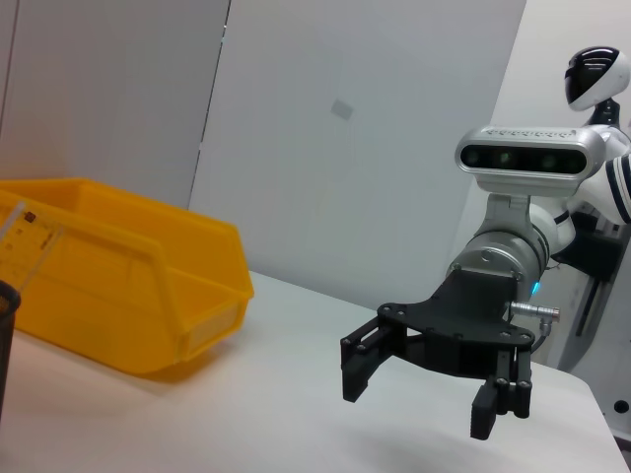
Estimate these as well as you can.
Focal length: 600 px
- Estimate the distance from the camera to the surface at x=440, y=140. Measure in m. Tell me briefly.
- The camera is 0.817 meters from the surface at x=440, y=140.
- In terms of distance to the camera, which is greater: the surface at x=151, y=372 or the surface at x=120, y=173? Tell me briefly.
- The farther one is the surface at x=120, y=173.
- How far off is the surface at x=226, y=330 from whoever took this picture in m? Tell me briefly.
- Close to 0.557 meters.
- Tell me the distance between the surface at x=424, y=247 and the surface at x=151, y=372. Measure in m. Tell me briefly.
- Around 0.457 meters.
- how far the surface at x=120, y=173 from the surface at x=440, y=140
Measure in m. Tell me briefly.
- approx 0.417 meters
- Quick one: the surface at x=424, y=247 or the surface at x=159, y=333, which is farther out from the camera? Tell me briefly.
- the surface at x=424, y=247
